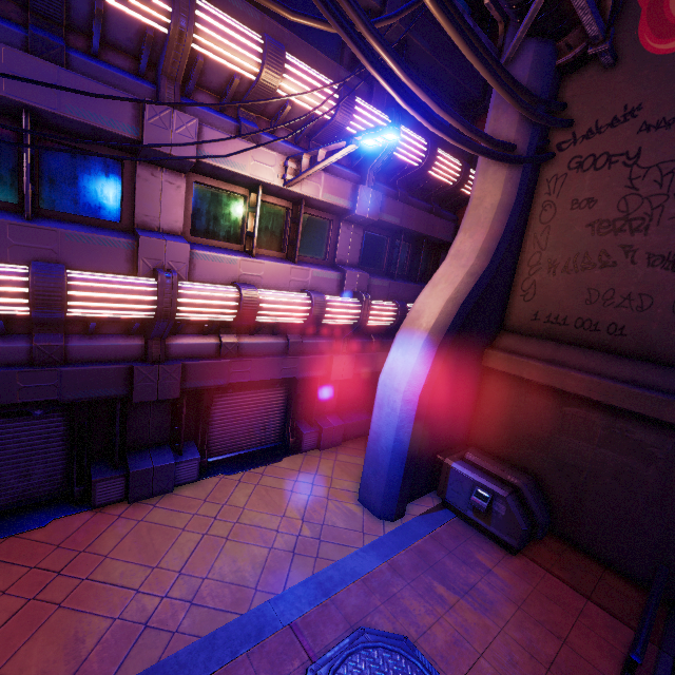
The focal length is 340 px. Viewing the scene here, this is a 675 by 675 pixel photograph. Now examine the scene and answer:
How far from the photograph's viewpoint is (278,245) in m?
8.74

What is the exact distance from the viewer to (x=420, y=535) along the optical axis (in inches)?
291

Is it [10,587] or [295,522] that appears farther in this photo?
[295,522]

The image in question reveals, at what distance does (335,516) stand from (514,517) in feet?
12.4

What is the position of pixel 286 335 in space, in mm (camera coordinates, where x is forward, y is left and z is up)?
(9156, 1388, 43)

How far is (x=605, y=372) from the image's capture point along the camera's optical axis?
7391 mm

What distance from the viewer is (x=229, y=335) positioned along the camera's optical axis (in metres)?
8.05

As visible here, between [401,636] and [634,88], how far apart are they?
11559 millimetres

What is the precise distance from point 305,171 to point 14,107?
4.57 m

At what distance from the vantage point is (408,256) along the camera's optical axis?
39.0ft

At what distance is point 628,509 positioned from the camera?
7070mm

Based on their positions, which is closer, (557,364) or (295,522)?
(295,522)

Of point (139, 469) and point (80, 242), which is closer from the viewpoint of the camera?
point (80, 242)

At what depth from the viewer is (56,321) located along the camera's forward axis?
18.2 feet

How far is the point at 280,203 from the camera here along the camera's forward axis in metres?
8.30

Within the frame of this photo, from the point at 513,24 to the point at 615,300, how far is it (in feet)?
21.7

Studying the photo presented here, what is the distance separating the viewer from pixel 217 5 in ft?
20.0

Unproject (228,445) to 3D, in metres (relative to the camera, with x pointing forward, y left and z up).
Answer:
(9.02, 2.92, -2.89)

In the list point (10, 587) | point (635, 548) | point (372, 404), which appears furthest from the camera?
point (372, 404)

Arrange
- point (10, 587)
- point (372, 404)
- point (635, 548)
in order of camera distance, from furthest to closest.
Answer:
1. point (372, 404)
2. point (635, 548)
3. point (10, 587)

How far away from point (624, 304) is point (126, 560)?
1106 cm

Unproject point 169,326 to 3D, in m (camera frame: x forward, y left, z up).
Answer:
(6.45, 3.22, 0.21)

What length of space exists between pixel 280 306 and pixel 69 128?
15.2 feet
